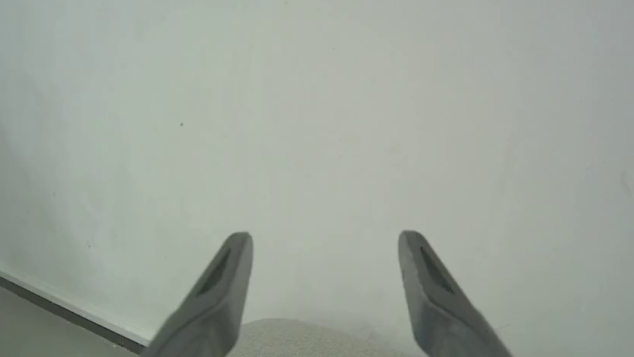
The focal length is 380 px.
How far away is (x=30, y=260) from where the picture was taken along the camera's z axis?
1.054m

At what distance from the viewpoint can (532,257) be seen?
1.498 feet

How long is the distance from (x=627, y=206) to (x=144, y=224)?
810 mm

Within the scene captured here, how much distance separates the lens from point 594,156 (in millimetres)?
404

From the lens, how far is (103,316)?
94.9 cm

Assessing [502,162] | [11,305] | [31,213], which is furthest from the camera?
[11,305]

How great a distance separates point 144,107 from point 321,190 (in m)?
0.367

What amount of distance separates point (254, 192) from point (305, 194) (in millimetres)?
96

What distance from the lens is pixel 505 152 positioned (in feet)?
1.466

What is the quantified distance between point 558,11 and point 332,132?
30.1cm

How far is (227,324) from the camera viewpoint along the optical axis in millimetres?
80

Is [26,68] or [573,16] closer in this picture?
[573,16]

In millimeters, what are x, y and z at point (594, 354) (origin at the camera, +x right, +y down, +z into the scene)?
(363, 229, 442)

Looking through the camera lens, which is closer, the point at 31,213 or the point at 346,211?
the point at 346,211

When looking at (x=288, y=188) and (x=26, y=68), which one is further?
(x=26, y=68)

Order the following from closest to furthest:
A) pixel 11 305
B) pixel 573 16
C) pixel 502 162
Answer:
pixel 573 16, pixel 502 162, pixel 11 305

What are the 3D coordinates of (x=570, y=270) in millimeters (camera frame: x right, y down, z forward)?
(317, 113, 438)

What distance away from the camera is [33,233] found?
1.003 meters

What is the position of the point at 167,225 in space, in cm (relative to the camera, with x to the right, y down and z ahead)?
(-29.5, 9.4, 75.5)

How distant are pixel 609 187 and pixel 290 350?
416mm

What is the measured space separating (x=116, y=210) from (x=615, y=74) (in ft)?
2.871

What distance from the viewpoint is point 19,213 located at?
1011mm

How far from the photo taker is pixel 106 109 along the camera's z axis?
2.457 ft
